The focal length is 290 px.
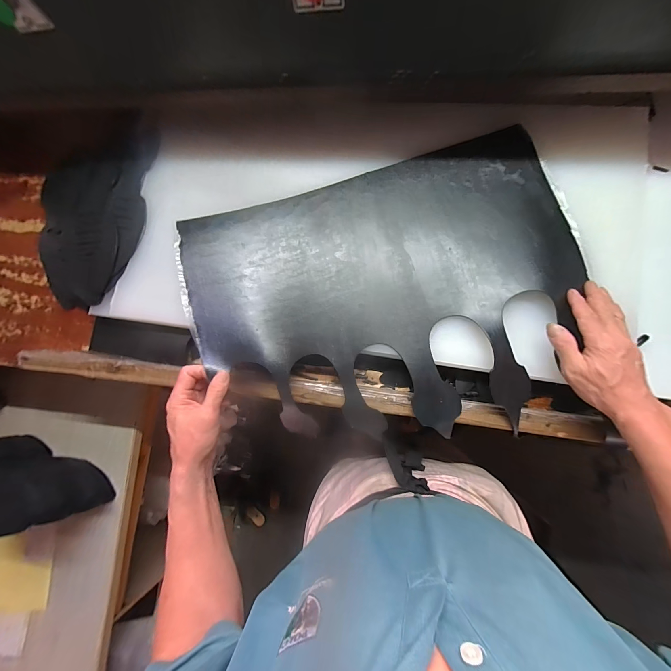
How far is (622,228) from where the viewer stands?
0.428 metres

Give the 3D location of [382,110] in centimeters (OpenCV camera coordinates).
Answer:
(7.1, -34.1, 43.8)

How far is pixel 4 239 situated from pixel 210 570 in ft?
2.437

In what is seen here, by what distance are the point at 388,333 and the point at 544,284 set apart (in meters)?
0.228

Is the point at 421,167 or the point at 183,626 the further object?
the point at 421,167

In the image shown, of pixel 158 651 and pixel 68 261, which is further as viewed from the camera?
pixel 68 261

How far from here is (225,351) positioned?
402 mm

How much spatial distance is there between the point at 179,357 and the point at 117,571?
0.575 m

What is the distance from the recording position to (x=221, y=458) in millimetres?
1156

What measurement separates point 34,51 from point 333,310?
24.87 inches

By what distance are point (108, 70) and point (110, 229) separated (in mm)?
243

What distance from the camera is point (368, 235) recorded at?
0.453 m

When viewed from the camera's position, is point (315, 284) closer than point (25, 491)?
Yes

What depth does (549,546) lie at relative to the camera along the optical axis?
4.052ft

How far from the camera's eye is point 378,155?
477 millimetres

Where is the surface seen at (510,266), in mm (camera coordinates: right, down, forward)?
(251, -99, 415)

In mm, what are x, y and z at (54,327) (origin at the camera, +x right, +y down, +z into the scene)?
(-534, -16, 548)

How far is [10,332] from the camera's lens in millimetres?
556

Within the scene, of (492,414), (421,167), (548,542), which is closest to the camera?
(492,414)

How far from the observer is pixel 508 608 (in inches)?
7.85

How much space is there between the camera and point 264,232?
47.1 cm

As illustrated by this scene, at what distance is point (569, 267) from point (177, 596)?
0.642 metres

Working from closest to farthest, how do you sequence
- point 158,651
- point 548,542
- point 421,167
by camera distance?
point 158,651 → point 421,167 → point 548,542
